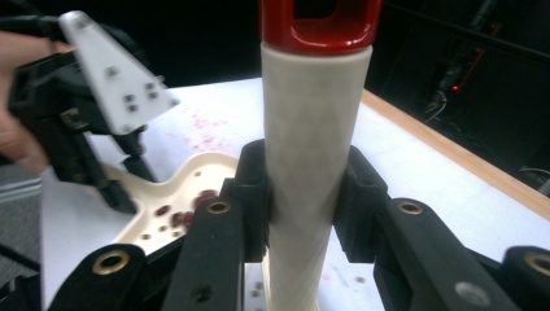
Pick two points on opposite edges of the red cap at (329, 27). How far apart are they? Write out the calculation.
Physical size ≈ 2.6 cm
Endpoints: (261, 27), (376, 27)
Size in pixels = 376 - 261 = 115 px
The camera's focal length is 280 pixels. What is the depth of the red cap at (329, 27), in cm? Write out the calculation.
Distance = focal length × physical size / size in pixels = 280 × 2.6 / 115 = 6.3 cm
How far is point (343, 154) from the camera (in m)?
0.08
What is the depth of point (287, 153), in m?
0.07
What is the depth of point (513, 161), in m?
1.48
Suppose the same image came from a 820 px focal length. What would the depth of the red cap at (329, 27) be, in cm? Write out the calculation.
Distance = focal length × physical size / size in pixels = 820 × 2.6 / 115 = 18.5 cm
